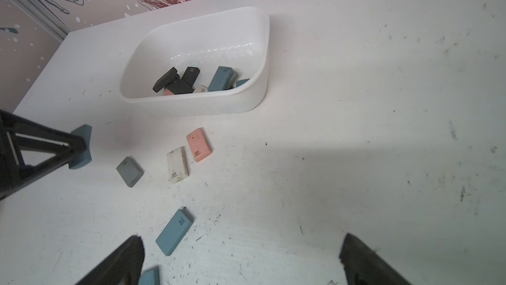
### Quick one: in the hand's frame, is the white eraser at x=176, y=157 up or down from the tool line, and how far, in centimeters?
Down 8.1 centimeters.

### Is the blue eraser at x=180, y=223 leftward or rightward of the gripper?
Left.

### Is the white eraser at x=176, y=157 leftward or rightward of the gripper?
Left.

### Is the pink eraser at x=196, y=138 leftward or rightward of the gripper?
Left.

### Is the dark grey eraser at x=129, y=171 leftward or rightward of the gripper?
Left.

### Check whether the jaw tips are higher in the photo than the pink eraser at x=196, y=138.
No.

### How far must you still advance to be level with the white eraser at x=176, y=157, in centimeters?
19.0 centimeters.

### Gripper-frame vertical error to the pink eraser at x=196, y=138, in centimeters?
Down 6.0 centimeters.

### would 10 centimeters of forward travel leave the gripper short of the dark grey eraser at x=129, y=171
Yes.

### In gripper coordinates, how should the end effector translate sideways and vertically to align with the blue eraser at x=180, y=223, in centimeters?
Left 7.7 centimeters / down 12.3 centimeters.

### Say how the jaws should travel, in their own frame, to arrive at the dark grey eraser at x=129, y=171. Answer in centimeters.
Left 17.4 centimeters / down 10.7 centimeters / forward 19.1 centimeters.

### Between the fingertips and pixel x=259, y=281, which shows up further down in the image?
Pixel x=259, y=281.

